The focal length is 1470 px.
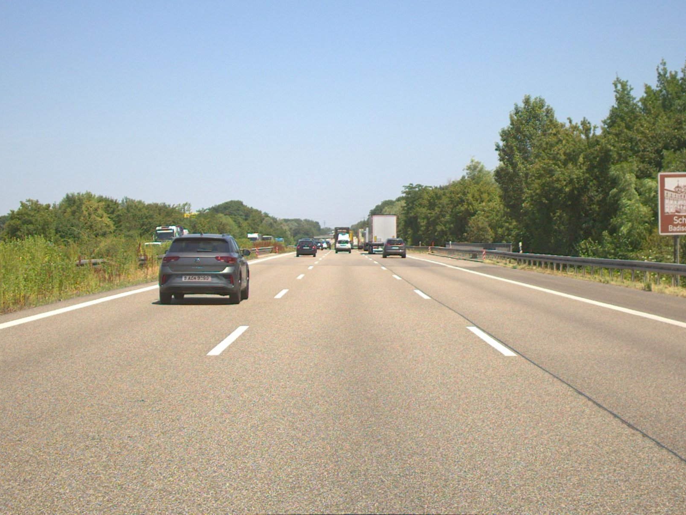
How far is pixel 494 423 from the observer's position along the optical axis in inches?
471

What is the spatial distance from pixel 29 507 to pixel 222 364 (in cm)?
900

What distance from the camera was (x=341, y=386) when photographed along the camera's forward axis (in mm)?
14635

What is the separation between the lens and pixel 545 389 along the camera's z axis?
47.4 ft

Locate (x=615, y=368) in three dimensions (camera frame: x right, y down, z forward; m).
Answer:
(3.15, 1.27, 16.93)

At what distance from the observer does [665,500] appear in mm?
8410

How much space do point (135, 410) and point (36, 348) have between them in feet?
22.1

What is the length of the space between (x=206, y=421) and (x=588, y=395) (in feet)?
13.1

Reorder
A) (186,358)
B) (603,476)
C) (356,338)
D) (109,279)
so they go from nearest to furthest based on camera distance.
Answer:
(603,476) → (186,358) → (356,338) → (109,279)

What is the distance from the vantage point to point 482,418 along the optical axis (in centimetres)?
1218

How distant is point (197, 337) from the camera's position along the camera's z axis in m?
21.6

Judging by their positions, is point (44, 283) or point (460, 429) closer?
point (460, 429)

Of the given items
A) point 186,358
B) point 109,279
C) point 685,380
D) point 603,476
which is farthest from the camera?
point 109,279

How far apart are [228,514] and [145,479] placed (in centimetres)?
127

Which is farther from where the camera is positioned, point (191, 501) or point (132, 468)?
point (132, 468)

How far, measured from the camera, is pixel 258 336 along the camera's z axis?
21779mm

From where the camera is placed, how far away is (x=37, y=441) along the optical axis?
10705 mm

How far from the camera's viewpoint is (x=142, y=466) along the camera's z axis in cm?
968

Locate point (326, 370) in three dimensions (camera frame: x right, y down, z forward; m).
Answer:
(-0.19, 1.26, 16.62)

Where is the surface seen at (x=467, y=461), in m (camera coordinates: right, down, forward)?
(0.84, 1.37, 9.97)

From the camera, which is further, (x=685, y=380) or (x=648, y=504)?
(x=685, y=380)

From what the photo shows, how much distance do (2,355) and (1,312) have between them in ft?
32.8

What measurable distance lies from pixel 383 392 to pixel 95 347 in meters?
6.51
